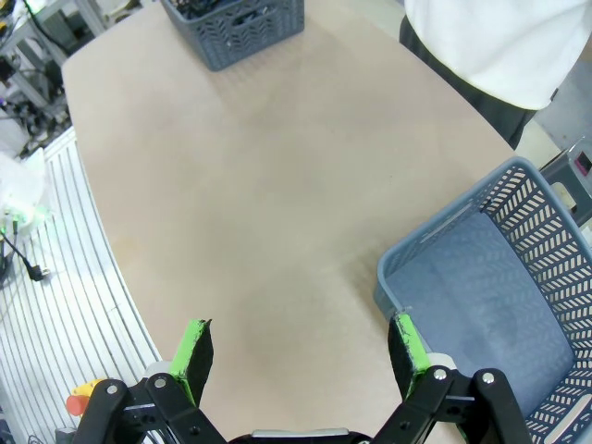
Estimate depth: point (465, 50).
42 centimeters

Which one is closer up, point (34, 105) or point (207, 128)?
point (207, 128)

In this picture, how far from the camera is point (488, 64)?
41 centimeters

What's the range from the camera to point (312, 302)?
40 centimeters

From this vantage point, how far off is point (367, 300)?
39 centimeters

